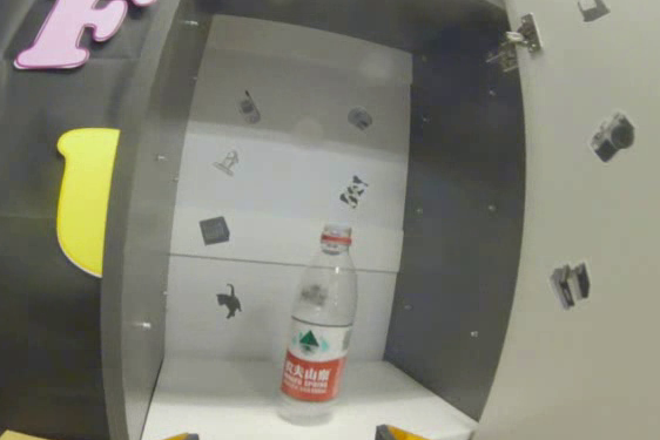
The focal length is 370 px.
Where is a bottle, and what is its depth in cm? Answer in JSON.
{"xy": [324, 303], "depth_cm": 36.2}
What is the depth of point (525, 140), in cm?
32.7
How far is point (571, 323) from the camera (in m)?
0.256
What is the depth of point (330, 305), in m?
0.362
